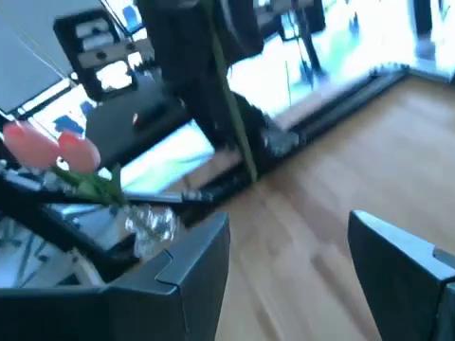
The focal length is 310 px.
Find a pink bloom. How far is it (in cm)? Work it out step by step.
Pixel: (31, 147)
Edges: (18, 160), (38, 131)
Size in pixels = √((38 - 18)² + (160 - 131)²) = 35 px
Actual size ≈ 3.0 cm
Distance from the camera = focal length × actual size / size in pixels = 310 × 3.0 / 35 = 26.6 cm
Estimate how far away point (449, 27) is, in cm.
230.0
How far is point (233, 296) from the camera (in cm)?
45.9
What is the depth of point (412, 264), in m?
0.069
